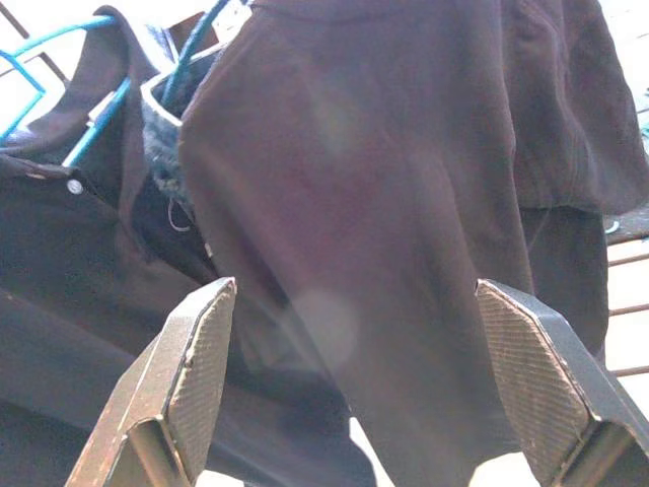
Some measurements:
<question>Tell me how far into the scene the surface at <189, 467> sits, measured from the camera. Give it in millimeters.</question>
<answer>~76 millimeters</answer>
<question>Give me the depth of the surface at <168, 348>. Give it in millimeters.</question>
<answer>~80 millimeters</answer>
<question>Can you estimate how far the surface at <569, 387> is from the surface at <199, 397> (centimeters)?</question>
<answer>~6.8 centimeters</answer>
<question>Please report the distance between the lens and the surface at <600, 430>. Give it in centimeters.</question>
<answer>~6.5 centimeters</answer>
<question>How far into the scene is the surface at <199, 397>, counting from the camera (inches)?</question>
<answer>~3.2 inches</answer>
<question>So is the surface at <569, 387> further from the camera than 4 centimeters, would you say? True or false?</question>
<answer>true</answer>
